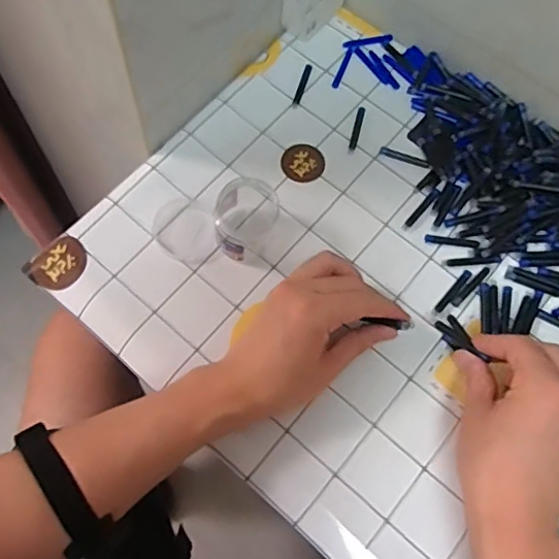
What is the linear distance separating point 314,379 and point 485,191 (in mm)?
241

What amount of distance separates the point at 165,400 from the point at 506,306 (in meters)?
0.30

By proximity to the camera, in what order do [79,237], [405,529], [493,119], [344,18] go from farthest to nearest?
[344,18] → [493,119] → [79,237] → [405,529]

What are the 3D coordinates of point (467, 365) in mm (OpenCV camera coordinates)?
(140, 64, 460)

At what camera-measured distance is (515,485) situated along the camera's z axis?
1.225 ft

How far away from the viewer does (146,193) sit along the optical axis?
51.8 cm

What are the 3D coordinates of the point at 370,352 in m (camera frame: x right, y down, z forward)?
(0.073, 0.058, 0.492)

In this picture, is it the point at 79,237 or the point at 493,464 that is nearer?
the point at 493,464

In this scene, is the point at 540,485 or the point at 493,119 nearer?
the point at 540,485

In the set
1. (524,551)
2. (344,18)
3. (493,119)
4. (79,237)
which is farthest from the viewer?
(344,18)

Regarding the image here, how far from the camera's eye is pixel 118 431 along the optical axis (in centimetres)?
39.0

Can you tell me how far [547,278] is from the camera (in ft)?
1.72

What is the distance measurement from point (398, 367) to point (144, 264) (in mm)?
228

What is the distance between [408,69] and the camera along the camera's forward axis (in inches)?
23.47

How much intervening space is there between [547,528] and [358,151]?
342 mm

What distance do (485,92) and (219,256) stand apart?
0.970ft

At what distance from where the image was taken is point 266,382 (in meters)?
0.42

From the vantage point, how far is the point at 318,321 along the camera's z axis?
42.2cm

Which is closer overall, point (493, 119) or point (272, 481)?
point (272, 481)

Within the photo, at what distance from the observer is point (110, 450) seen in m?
0.38

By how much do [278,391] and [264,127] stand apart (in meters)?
0.26

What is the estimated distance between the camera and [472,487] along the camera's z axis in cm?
38.7

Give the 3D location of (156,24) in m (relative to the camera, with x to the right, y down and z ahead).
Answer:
(-0.123, -0.253, 0.570)
